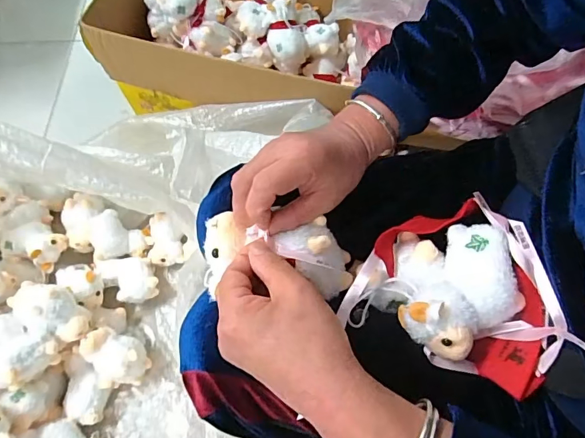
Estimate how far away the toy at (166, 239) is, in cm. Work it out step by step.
Edge pixels: (164, 212), (164, 267)
Physical span ≈ 10.5 cm
Span in pixels = 267 - 212 = 55 px
Focal length ≈ 430 px
Distance from the camera = focal length × physical span / span in pixels = 430 × 10.5 / 55 = 82.1 cm
